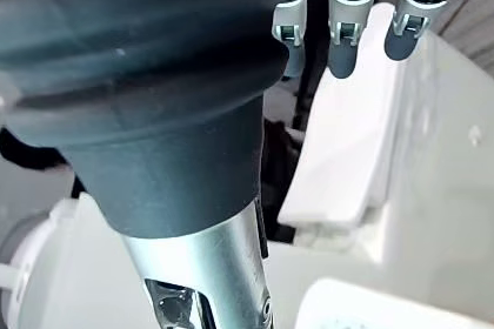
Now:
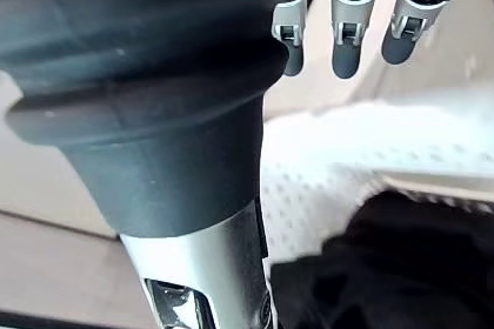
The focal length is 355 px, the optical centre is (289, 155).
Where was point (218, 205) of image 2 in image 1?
on the gripper
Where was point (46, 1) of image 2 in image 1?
on the gripper
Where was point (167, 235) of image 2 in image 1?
on the gripper
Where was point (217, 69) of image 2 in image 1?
on the gripper
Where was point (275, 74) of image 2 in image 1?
on the gripper
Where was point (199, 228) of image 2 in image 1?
on the gripper
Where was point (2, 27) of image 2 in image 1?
on the gripper
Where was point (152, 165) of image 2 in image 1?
on the gripper
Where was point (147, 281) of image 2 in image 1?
on the gripper
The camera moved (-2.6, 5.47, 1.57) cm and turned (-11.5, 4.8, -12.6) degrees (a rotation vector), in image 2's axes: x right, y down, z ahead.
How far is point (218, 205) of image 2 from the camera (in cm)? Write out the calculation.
Same point in image 1: it moves with the camera, so can't triangulate
Depth by eye ≈ 6.3 cm
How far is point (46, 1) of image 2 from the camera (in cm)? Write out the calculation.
Same point in image 1: it moves with the camera, so can't triangulate
Depth by eye ≈ 4.2 cm
